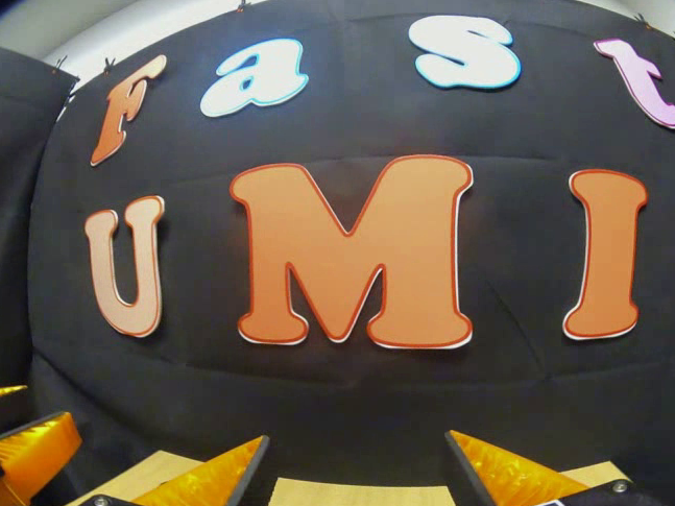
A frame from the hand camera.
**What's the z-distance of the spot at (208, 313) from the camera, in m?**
0.521 metres

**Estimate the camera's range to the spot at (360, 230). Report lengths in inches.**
17.9 inches

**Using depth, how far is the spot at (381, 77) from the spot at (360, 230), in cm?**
28.5 centimetres

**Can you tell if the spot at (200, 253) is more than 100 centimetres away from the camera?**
no

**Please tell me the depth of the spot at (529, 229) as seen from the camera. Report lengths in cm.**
41.2 centimetres

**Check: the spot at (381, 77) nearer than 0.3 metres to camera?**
no

